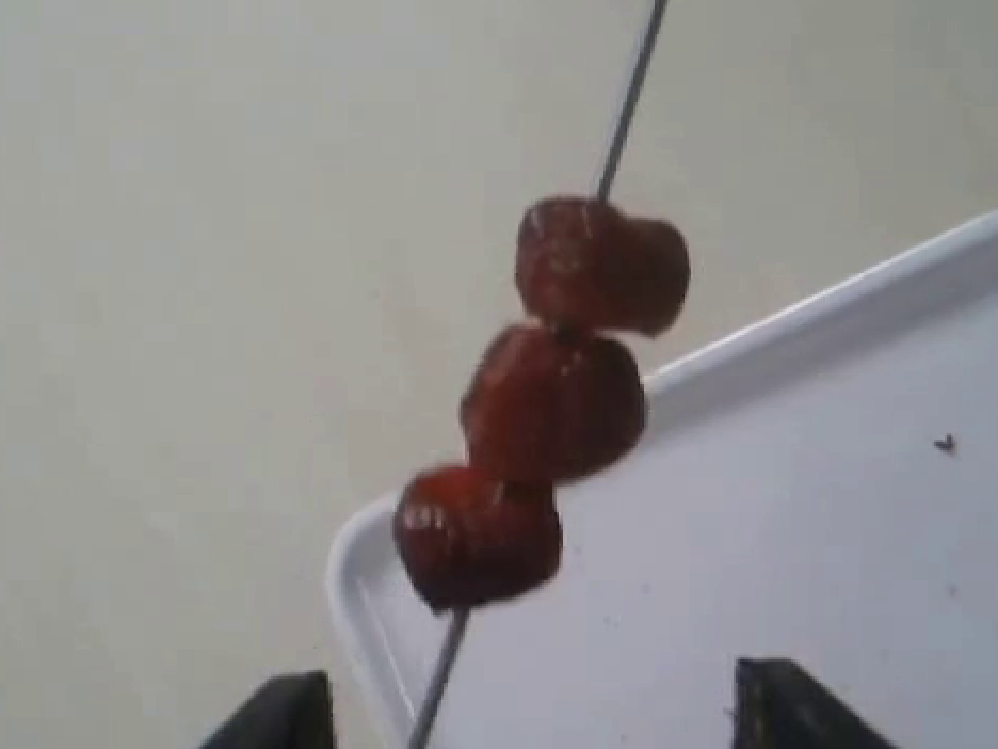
> Depth check: is the dates near (553, 395) closer to or farther from the camera than the tray near (903, 639) is? Answer closer or farther.
closer
> Quick question: does the tray near (903, 639) need to move left to line up with the motionless gripper?
yes
> Which direction, right or left, would a robot push the tray near (903, 639) to get it to the dates near (553, 395)?
left
> The direction from the tray near (903, 639) to the dates near (553, 395) in the image: down or up?
up
